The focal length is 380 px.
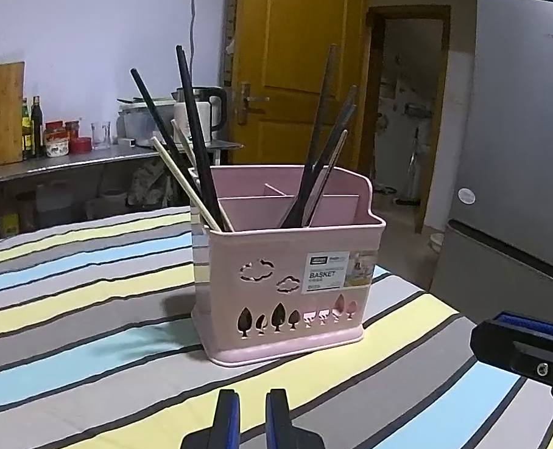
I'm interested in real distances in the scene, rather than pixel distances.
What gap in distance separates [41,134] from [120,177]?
1.402 ft

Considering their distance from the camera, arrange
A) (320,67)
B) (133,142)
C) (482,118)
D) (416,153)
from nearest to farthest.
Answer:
(482,118) < (133,142) < (320,67) < (416,153)

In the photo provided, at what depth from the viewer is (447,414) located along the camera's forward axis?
0.773 feet

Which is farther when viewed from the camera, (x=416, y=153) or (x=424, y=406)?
(x=416, y=153)

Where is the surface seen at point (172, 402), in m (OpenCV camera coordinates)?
(-0.072, 0.121, 0.230)

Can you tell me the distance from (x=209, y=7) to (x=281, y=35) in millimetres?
445

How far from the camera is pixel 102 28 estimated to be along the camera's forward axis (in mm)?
1403

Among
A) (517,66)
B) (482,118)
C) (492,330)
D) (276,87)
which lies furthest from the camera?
(276,87)

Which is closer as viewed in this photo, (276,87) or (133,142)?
(133,142)

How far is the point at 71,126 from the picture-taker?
1.425 meters

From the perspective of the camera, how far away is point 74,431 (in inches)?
7.53

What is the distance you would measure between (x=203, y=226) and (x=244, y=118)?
4.646ft

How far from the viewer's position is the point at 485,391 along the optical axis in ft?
0.861

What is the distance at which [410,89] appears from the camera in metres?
3.757

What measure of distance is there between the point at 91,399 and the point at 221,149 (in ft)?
4.262

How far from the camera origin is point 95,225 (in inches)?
22.64

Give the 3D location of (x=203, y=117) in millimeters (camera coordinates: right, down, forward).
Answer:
(-269, -420, 1380)

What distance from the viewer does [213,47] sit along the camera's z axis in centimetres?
178.3

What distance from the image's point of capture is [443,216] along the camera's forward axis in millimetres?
2934

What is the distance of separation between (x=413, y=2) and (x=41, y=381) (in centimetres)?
347.7

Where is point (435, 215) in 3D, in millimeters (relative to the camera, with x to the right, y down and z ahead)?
(1347, -121, 2993)

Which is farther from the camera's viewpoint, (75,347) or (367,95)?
(367,95)

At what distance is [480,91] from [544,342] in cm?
109.9
